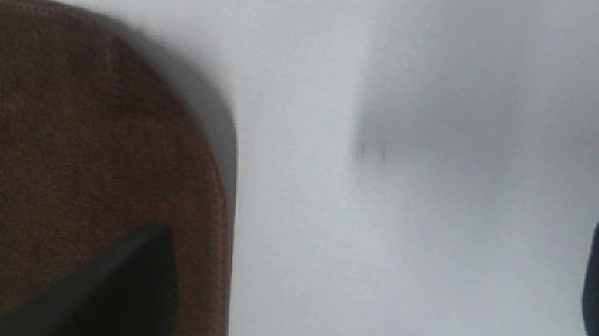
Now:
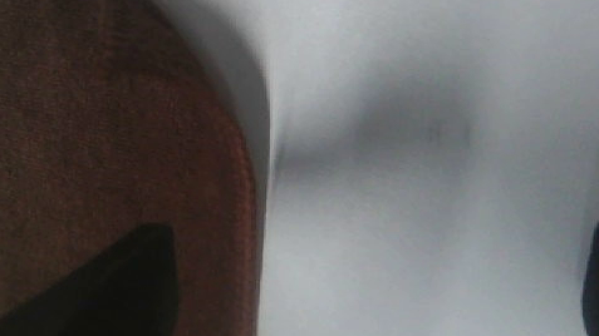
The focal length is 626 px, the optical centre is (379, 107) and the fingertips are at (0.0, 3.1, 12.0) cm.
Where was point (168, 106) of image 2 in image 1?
[158, 143]
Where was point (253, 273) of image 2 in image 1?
[224, 273]
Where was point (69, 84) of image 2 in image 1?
[80, 128]
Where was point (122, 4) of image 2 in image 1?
[124, 64]
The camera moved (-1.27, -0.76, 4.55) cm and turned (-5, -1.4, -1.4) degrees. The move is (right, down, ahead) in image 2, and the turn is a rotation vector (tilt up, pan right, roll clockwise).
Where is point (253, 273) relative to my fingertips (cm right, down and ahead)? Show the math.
In image 1: (224, 273)
Lens distortion: small
With the camera's turn undone = (224, 273) rotated by (5, 1.4, 1.4) degrees = (240, 211)
Shift in y = 211 - 273 = -62 px
Pixels from centre = 211 - 107 = 104 px
Depth = (focal length * move down - pixels from centre * move ahead) / shift = (626 * (-0.76) - 104 * 4.55) / (-62) = (-475.76 - 473.2) / (-62) = -948.96 / (-62) = 15.3 cm
Right of the camera = (x - centre x) * depth / focal length = (253 - 379) * 15.3 / 626 = -3.1 cm
Down from the camera = (y - centre y) * depth / focal length = (273 - 107) * 15.3 / 626 = 4.1 cm
From the fingertips = (right, down, depth) - fingertips = (-3.1, 4.1, 15.3) - (0.0, 3.1, 12.0) = (-3.1, 1.0, 3.3) cm
Is that point where the fingertips would close? no
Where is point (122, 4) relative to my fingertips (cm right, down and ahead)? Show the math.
In image 1: (124, 64)
Lens distortion: small
With the camera's turn undone = (124, 64) rotated by (5, 1.4, 1.4) degrees = (141, 3)
Shift in x = 141 - 122 = 19 px
Pixels from centre = 141 - 379 = -238 px
Depth = (focal length * move right - pixels from centre * move ahead) / shift = (626 * (-1.27) - (-238) * 4.55) / 19 = (-795.02 - (-1082.9)) / 19 = 287.88 / 19 = 15.2 cm
Right of the camera = (x - centre x) * depth / focal length = (122 - 379) * 15.2 / 626 = -6.2 cm
Down from the camera = (y - centre y) * depth / focal length = (4 - 107) * 15.2 / 626 = -2.5 cm
From the fingertips = (right, down, depth) - fingertips = (-6.2, -2.5, 15.2) - (0.0, 3.1, 12.0) = (-6.2, -5.6, 3.2) cm
Is that point where the fingertips would close? no
